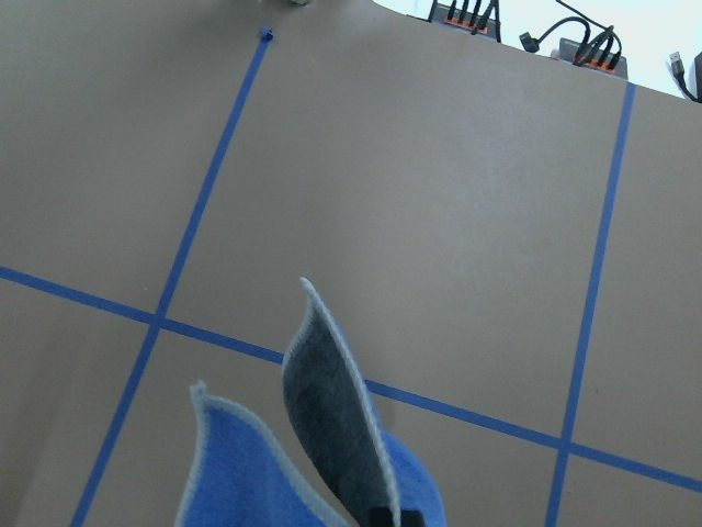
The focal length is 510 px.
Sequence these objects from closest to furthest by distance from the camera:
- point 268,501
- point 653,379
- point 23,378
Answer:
1. point 268,501
2. point 23,378
3. point 653,379

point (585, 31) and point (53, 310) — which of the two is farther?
point (585, 31)

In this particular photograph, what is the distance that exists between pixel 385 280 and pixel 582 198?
227mm

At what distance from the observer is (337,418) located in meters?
0.204

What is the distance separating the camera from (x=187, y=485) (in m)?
0.438

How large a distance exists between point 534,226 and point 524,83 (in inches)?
6.48

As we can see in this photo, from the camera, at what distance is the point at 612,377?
0.484 metres

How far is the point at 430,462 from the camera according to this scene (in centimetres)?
45.6

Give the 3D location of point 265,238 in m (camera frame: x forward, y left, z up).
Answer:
(0.498, 0.085, 0.023)

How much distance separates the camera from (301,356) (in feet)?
0.793

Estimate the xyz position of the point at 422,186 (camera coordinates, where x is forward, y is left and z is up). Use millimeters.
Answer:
(521, -73, 78)

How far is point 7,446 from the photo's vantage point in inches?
17.27

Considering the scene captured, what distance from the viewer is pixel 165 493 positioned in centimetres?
43.7

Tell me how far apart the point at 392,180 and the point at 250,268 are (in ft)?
0.553

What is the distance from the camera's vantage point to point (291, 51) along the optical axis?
1.810 feet

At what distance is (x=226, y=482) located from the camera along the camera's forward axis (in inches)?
8.56

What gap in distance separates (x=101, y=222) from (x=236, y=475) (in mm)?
361

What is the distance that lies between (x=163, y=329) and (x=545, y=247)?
1.248 ft

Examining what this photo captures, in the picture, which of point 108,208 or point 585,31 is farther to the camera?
point 585,31

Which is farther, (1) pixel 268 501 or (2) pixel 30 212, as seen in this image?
(2) pixel 30 212

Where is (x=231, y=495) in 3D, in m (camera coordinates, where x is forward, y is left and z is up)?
(0.214, 0.051, -0.099)

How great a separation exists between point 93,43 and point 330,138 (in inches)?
10.83

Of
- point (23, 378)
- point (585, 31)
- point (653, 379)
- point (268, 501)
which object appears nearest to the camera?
point (268, 501)
